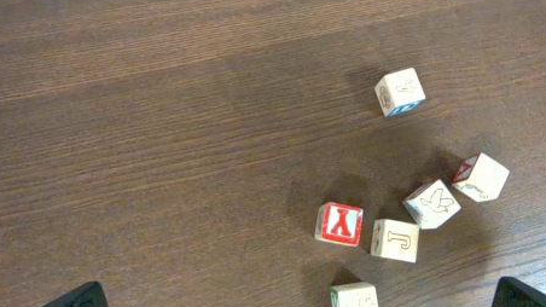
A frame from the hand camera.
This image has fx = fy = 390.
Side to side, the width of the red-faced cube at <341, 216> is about 3.4 cm.
